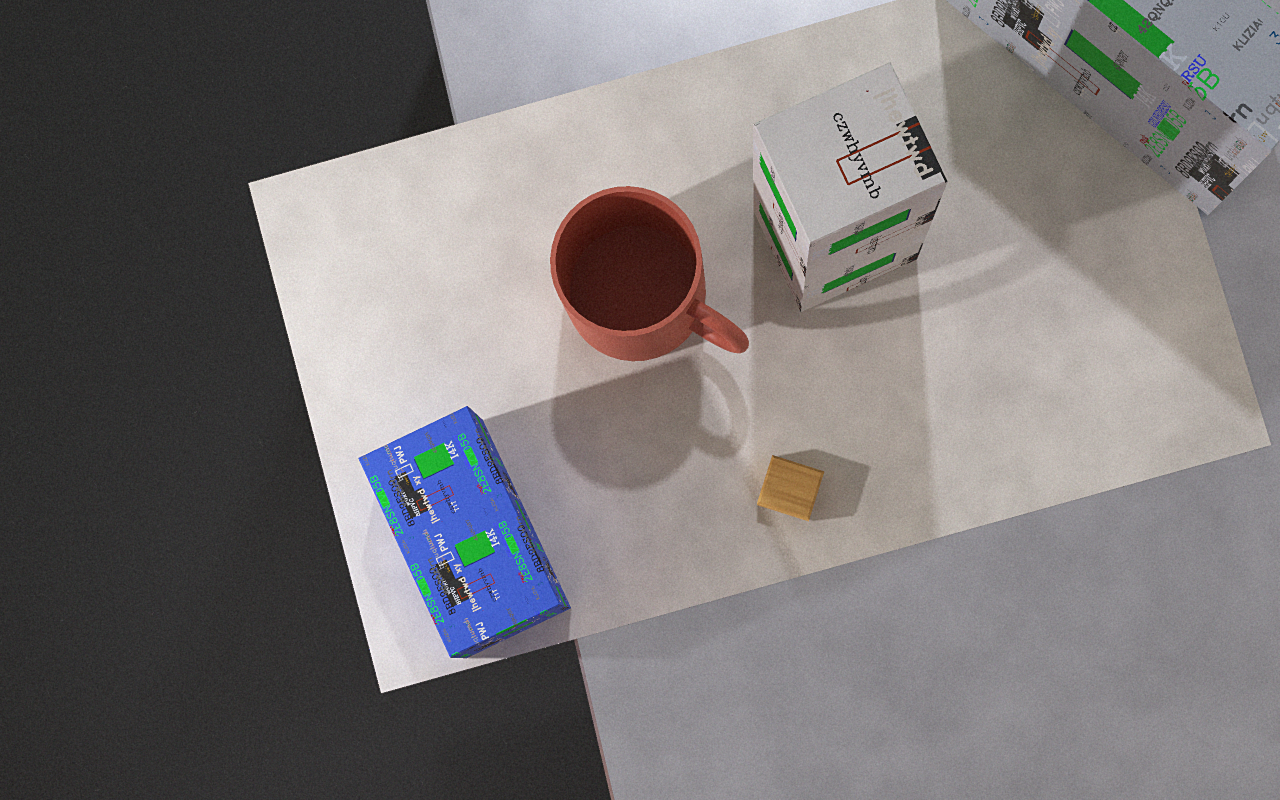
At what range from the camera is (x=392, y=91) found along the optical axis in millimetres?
2379

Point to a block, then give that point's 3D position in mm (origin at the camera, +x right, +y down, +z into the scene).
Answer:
[790,488], at (87, 51, 1364)

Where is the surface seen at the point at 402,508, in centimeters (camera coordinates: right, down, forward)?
(-13.2, 6.0, 131.1)

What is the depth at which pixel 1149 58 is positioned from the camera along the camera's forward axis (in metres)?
1.231

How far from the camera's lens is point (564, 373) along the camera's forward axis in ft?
4.569

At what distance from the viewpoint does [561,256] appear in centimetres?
132.4

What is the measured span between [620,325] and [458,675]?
0.985 meters

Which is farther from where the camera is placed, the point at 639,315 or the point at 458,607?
the point at 639,315

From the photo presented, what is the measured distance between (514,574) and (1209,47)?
465mm

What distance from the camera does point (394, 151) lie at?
55.62 inches

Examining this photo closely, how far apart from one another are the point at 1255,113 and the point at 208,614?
138.3 centimetres

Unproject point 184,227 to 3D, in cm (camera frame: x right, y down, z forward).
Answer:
(-45.7, -17.3, 237.4)

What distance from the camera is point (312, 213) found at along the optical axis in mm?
1411

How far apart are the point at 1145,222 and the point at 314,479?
3.771 feet

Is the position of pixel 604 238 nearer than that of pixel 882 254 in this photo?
No

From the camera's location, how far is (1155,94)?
1.272m

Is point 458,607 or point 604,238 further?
point 604,238

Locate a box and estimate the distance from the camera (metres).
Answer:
(464, 533), 1.308 metres

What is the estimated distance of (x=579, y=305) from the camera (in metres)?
1.393
